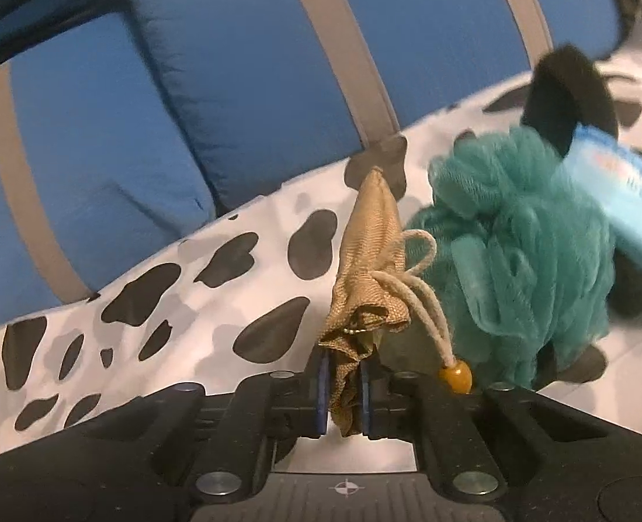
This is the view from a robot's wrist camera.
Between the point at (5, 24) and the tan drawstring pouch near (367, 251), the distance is 542 mm.
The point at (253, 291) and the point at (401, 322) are 216 mm apart.
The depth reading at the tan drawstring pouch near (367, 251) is 161 mm.
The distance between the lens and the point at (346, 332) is 138 mm.
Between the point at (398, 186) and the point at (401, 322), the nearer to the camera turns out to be the point at (401, 322).
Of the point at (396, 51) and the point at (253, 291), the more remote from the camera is the point at (396, 51).
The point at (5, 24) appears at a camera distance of 369 mm.
